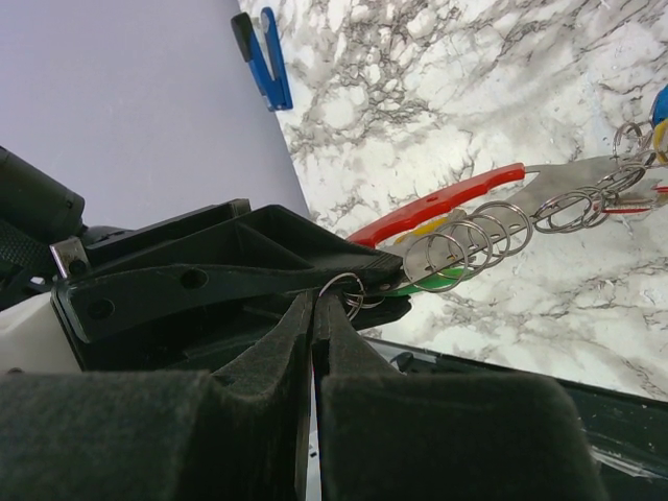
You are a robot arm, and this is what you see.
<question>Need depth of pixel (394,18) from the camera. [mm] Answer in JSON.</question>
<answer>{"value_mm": 418}</answer>
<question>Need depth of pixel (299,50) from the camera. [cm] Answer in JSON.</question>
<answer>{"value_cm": 59.2}</answer>
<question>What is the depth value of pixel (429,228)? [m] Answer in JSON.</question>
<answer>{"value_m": 0.170}</answer>
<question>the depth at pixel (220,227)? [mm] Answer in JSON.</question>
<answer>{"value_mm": 182}</answer>
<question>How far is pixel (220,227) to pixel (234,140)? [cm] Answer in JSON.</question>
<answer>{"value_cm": 59.5}</answer>
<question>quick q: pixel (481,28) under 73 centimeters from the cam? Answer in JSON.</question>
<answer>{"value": true}</answer>
